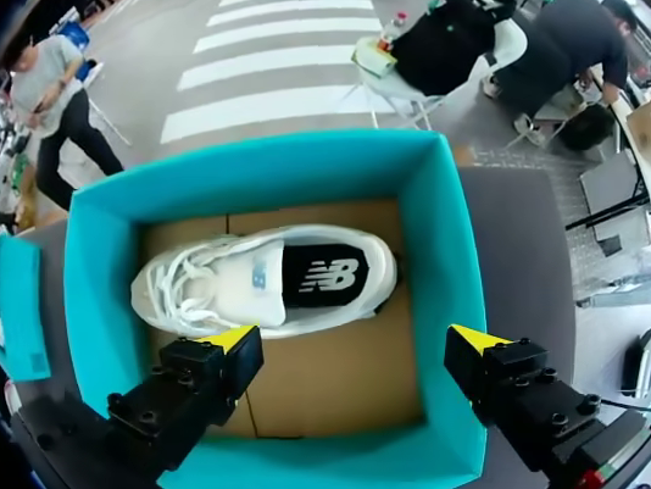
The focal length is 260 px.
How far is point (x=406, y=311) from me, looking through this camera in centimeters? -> 27.9 cm.
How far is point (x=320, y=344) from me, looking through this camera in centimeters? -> 27.3 cm.
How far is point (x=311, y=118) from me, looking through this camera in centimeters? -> 121.3 cm.
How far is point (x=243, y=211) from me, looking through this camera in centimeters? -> 29.5 cm.
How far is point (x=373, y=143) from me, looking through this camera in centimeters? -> 18.2 cm.
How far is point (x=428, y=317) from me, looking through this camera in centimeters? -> 23.3 cm.
